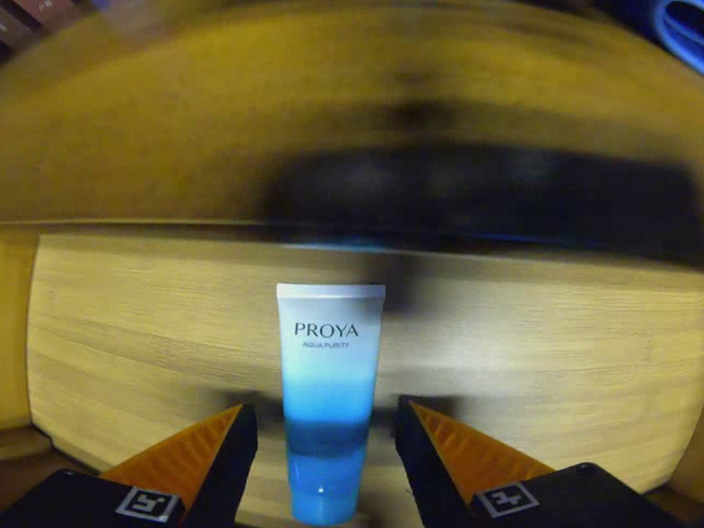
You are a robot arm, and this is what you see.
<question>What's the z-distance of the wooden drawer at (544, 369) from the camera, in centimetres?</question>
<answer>14.3 cm.</answer>
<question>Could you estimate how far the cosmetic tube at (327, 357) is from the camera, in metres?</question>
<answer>0.126 m.</answer>
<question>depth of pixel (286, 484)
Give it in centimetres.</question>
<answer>14.2 cm.</answer>
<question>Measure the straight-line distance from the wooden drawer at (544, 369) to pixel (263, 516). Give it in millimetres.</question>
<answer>167 mm.</answer>
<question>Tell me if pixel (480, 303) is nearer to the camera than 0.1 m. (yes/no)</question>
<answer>No.</answer>
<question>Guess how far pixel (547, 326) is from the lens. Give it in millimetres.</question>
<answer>148 mm.</answer>
